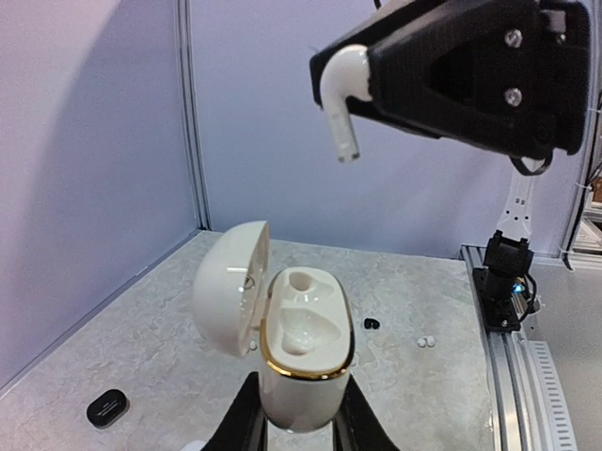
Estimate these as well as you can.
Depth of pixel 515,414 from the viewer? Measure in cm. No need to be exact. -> 31 cm
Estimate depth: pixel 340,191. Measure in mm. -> 784 mm
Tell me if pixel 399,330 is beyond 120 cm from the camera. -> No
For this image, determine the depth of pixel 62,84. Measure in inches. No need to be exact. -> 18 in
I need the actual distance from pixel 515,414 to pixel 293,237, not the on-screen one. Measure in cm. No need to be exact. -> 69 cm
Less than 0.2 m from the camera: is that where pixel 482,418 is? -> No
